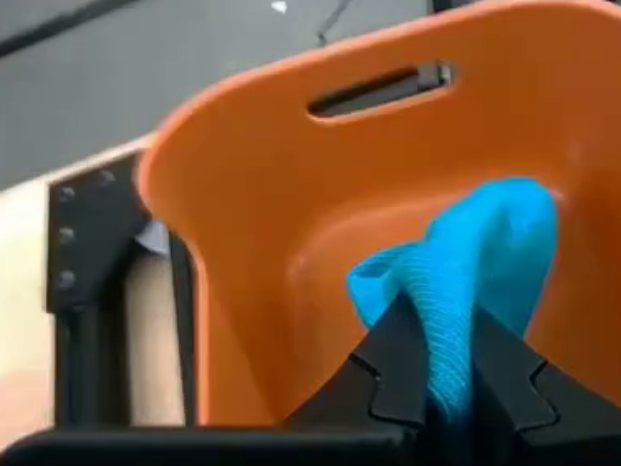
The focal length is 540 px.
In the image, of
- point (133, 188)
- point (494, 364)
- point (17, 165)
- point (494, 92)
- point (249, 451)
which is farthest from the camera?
point (17, 165)

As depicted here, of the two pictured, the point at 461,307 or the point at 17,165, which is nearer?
the point at 461,307

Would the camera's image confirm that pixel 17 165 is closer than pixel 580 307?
No

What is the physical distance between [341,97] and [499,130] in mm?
55

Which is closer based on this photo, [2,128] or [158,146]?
[158,146]

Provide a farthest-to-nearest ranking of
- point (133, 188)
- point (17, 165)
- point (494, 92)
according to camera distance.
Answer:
point (17, 165) > point (133, 188) > point (494, 92)

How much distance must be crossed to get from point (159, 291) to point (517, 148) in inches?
6.57

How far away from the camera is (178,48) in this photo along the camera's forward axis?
1695 mm

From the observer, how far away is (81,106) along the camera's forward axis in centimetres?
175.1

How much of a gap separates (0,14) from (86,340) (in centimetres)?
232.7

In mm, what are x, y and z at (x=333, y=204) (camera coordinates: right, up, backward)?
(10, 11, -214)

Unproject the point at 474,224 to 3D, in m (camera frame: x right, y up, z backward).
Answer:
(0.033, 0.002, -0.106)

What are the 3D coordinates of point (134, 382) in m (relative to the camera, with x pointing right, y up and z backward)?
(-0.074, -0.064, -0.241)

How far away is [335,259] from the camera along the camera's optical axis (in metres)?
0.22

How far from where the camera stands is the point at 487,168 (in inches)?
7.72

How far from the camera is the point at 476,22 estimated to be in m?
0.14

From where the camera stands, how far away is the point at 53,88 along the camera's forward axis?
184.2 centimetres

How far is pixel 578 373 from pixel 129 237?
18.9 cm

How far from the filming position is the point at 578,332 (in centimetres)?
17.4

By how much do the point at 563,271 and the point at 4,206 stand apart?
0.955 feet

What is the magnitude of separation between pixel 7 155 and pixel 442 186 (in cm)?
188.1

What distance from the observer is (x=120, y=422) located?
22.8cm

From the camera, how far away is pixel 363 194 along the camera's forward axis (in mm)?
211
